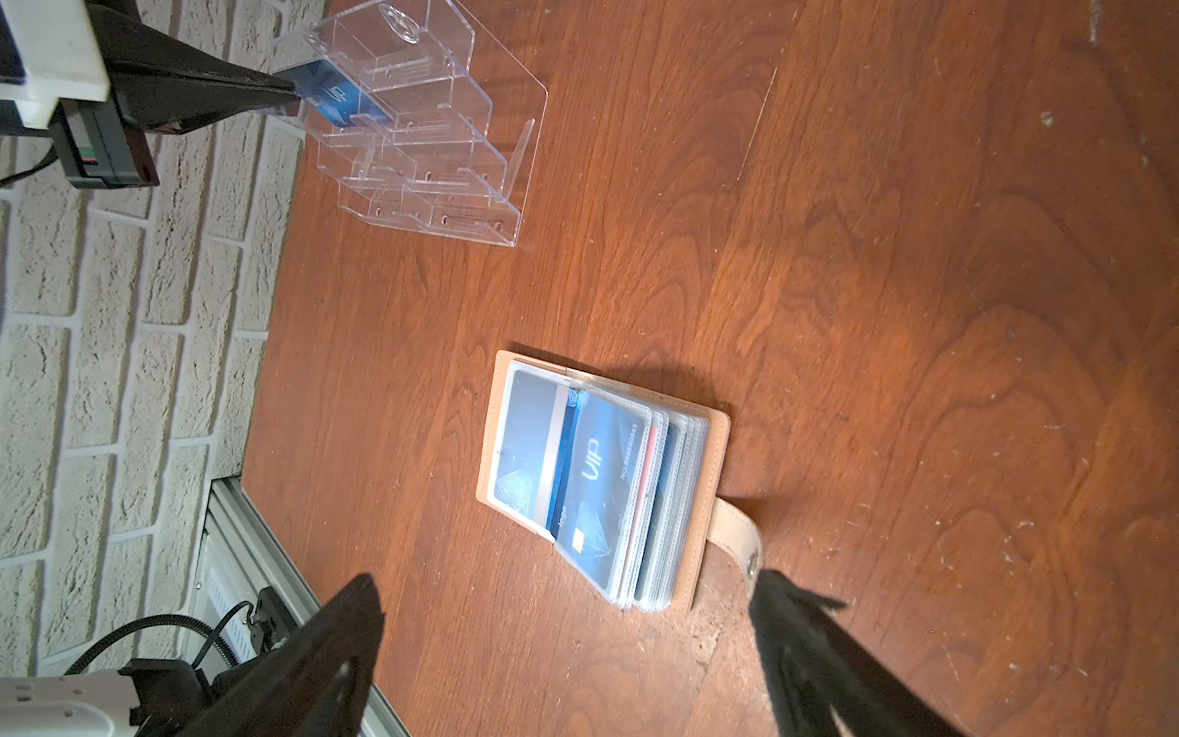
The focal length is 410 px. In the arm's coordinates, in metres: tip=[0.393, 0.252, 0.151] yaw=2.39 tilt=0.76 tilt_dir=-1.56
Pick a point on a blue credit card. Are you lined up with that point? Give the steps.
Blue credit card: pixel (603, 471)
Going straight down, the gripper lands at: (717, 485)
Gap right in the picture: about -0.054 m
Gap up in the picture: about 0.003 m
Picture right, in the arm's axes = (cos(yaw), sin(yaw)) = (cos(2.39), sin(2.39)) = (-0.731, 0.683)
Picture up, in the arm's axes = (-sin(yaw), cos(yaw)) = (-0.683, -0.731)
Move = gap right * picture right + gap up * picture up = -0.054 * (-0.731, 0.683) + 0.003 * (-0.683, -0.731) = (0.037, -0.039) m
Target = tip + move = (0.393, 0.252) + (0.037, -0.039) = (0.430, 0.213) m
Distance to move = sqrt(0.037^2 + (-0.039)^2) = 0.054 m
Lined up (within 0.02 m)? 0.054 >= 0.02, so no
